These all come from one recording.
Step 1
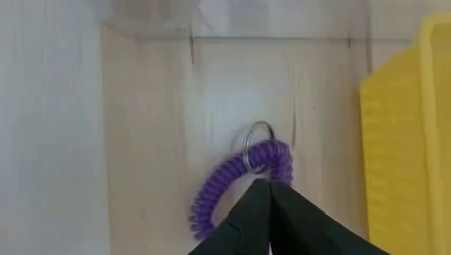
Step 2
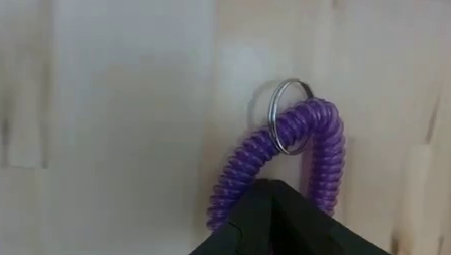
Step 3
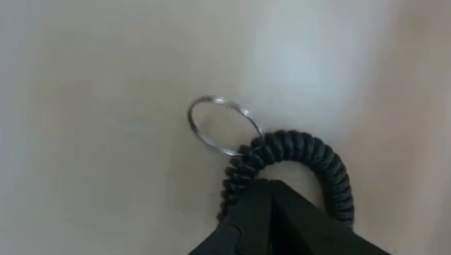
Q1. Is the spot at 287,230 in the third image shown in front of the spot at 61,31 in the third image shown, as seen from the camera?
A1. yes

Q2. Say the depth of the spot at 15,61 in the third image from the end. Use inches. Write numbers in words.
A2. five inches

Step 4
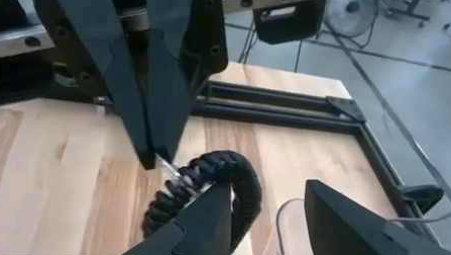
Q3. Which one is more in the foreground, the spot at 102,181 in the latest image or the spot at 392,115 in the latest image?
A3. the spot at 102,181 in the latest image

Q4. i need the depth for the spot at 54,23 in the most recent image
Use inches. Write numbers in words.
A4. five inches

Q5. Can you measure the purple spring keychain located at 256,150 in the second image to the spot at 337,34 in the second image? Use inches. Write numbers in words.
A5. two inches

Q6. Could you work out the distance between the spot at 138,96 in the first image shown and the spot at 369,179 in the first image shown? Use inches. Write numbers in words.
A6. four inches

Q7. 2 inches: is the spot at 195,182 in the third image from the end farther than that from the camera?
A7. yes

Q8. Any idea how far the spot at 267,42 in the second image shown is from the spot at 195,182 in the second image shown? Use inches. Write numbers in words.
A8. two inches

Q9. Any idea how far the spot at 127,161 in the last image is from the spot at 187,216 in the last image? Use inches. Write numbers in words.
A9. fourteen inches

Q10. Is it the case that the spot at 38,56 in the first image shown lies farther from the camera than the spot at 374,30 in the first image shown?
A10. no

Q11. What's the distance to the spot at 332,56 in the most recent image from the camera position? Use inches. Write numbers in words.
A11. one hundred fifteen inches

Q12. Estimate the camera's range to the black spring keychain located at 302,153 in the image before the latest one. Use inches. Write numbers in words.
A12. four inches

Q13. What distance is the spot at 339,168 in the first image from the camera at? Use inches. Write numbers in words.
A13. six inches

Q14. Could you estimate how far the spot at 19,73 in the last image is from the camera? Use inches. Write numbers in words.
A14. seven inches

